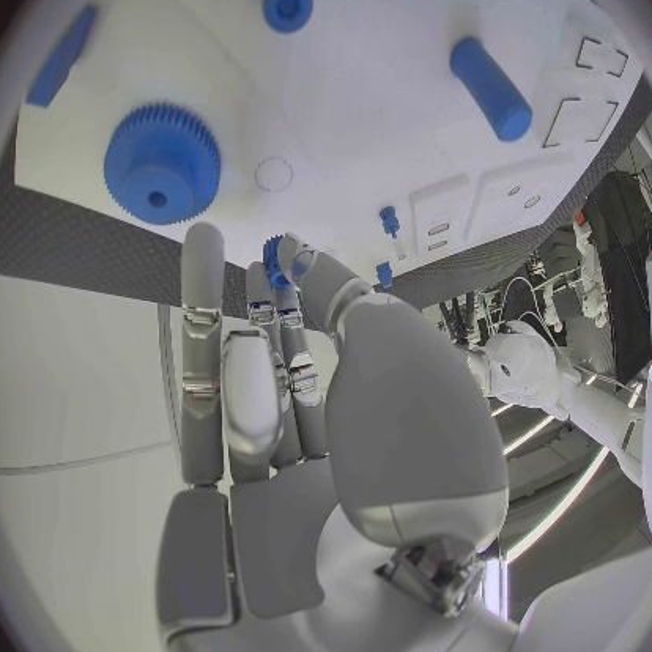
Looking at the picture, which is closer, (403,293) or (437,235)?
(437,235)

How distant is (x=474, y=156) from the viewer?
12.0 centimetres

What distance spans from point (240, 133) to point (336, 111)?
0.05m

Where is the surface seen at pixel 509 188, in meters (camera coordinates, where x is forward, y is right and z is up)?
(0.139, 0.171, 0.107)

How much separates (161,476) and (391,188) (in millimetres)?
1002

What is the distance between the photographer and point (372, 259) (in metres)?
0.26

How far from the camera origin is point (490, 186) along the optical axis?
0.14 m

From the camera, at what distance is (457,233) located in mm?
216

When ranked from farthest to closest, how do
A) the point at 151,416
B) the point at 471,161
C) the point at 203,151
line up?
the point at 151,416
the point at 471,161
the point at 203,151

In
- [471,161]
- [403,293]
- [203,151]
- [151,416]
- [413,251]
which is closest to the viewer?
[203,151]

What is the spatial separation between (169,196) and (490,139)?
202 millimetres

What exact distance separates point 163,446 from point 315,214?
0.93 metres

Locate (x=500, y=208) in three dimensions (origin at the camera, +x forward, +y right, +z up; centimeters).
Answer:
(17.2, 18.8, 10.5)

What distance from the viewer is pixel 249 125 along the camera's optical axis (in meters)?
0.08

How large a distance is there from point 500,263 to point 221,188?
1.752 feet

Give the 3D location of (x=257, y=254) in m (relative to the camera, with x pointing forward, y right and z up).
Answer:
(0.192, -0.065, 0.054)

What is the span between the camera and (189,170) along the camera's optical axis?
3.09 inches

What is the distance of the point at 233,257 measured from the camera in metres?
0.19

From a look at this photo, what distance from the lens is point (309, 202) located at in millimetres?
146

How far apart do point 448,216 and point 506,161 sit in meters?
0.07

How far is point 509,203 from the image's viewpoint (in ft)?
0.53
